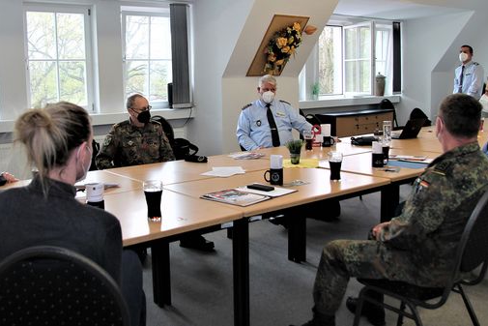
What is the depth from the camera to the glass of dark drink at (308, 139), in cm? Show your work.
Opposite edges: (307, 130), (308, 150)
Real span parallel to the image plane ≈ 15.8 cm
Span in the image = √((308 − 307)² + (150 − 130)²) = 20 px
Focal length ≈ 520 px
Depth = focal length × real span ÷ span in the image = 520 × 15.8 ÷ 20 = 410.8 cm
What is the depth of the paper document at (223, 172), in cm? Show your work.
Opposite edges: (201, 173), (245, 171)
Real span parallel to the image plane ≈ 27.1 cm
Span in the image = √((245 − 201)² + (173 − 171)²) = 44 px
Depth = focal length × real span ÷ span in the image = 520 × 27.1 ÷ 44 = 320.3 cm
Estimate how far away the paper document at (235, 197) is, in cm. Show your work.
Opposite edges: (200, 196), (270, 197)
Real span parallel to the image plane ≈ 32.8 cm
Span in the image = √((270 − 200)² + (197 − 196)²) = 70 px
Depth = focal length × real span ÷ span in the image = 520 × 32.8 ÷ 70 = 243.7 cm
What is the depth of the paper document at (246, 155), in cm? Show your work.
Opposite edges: (229, 155), (264, 155)
Real span parallel to the image plane ≈ 26.3 cm
Span in the image = 264 − 229 = 35 px
Depth = focal length × real span ÷ span in the image = 520 × 26.3 ÷ 35 = 390.7 cm
